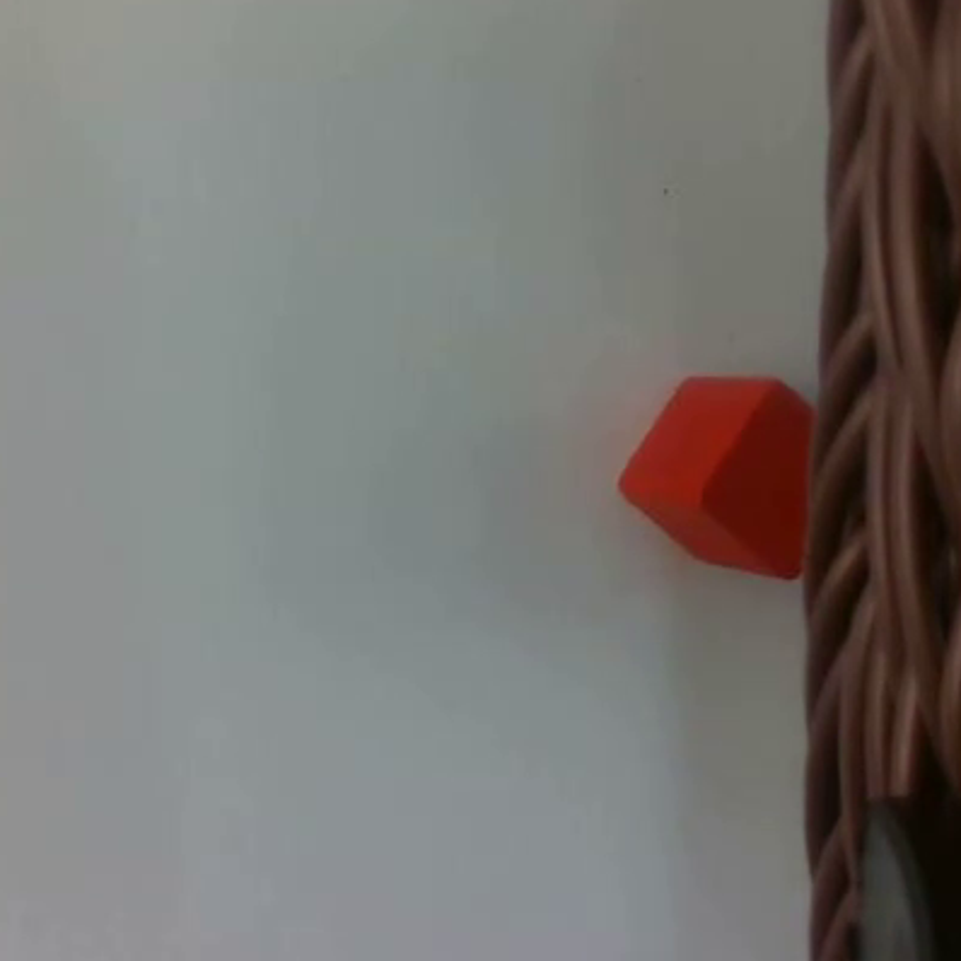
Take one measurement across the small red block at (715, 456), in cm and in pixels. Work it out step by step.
Actual span ~ 3.9 cm
Edges: (710, 562), (719, 377)
Apparent span = sqrt((719 - 710)**2 + (562 - 377)**2) = 185 px
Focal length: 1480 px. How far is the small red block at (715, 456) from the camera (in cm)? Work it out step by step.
Distance from the camera = focal length * actual span / apparent span = 1480 * 3.9 / 185 = 31.2 cm
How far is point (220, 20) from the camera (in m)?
0.275
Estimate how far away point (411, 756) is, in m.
0.299
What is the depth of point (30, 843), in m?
0.269
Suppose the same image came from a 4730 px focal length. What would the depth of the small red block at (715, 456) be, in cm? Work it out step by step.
Distance from the camera = focal length * actual span / apparent span = 4730 * 3.9 / 185 = 99.7 cm
